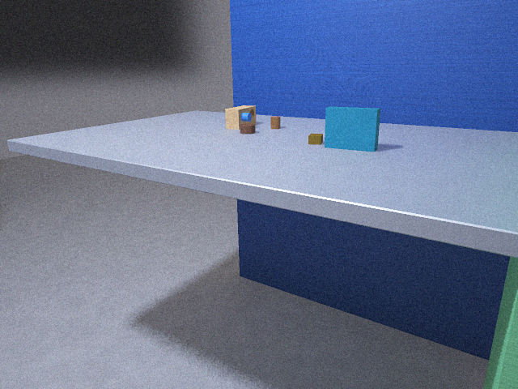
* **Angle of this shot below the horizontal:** 18°
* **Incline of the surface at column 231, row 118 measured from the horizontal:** 90°
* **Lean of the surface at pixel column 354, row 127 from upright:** 0°
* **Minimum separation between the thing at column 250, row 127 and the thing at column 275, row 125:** 6.8 cm
